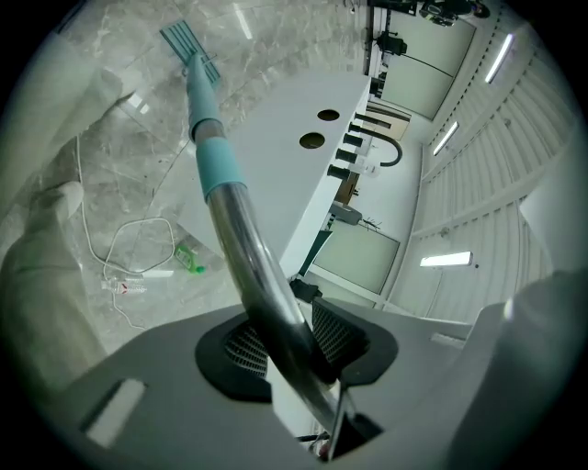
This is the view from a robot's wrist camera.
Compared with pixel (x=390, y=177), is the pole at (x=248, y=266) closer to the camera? yes
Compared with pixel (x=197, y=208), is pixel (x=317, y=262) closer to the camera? no
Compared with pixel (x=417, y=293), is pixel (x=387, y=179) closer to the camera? no
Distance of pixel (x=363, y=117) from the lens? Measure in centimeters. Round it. 54
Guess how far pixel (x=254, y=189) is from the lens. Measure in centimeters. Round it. 51
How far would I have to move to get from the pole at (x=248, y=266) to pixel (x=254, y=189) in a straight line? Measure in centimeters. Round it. 48
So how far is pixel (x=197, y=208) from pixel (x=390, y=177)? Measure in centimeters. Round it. 490
